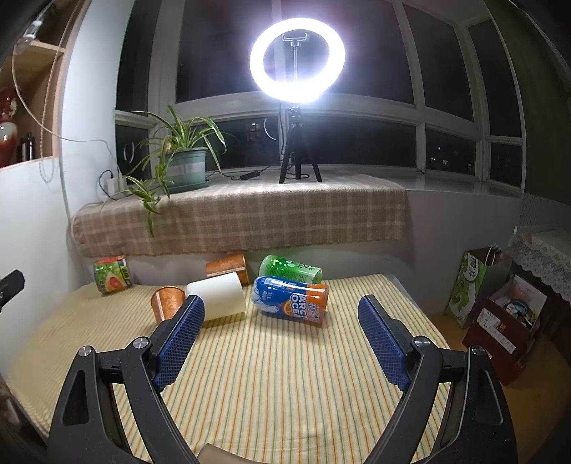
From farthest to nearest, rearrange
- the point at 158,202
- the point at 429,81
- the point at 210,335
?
the point at 429,81, the point at 158,202, the point at 210,335

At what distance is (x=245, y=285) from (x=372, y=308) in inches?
15.48

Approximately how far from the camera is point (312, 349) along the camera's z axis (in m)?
0.293

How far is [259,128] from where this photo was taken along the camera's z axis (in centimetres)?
110.0

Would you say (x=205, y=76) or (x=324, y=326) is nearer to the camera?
(x=324, y=326)

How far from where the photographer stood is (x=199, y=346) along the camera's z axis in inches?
11.70

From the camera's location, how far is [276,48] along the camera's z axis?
88.8 centimetres

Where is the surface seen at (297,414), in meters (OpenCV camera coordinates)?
(0.019, 0.206, 0.192)

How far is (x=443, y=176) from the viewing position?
3.825 ft

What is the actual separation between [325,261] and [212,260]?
26.4cm

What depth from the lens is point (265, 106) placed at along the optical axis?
1020 millimetres

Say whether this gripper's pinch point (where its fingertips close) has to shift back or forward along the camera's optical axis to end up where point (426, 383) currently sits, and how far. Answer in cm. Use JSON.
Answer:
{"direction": "back", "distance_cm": 8.2}

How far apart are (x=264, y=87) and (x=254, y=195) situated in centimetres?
31.3

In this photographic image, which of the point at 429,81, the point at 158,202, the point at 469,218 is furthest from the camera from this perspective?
the point at 429,81

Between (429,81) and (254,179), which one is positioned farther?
(429,81)

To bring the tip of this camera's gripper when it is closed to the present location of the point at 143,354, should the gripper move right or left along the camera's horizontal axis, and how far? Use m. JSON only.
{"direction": "left", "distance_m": 0.053}

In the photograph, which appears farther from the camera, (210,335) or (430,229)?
(430,229)

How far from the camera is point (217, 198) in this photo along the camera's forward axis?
445 millimetres

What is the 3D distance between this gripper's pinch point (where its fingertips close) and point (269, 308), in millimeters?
237

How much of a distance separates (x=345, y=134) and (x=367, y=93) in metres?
0.322

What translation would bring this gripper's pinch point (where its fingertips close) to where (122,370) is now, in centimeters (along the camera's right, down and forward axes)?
(-5.6, 1.0, -7.9)

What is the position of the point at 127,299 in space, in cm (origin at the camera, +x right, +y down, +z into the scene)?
(-35.3, 14.4, 39.8)

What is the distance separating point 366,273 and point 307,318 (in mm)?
263

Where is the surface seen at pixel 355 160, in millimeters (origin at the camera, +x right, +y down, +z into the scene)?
(441, -452, 1188)

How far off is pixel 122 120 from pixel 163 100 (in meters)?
0.400

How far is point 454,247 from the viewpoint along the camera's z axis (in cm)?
52.1

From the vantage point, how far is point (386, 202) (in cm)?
45.8
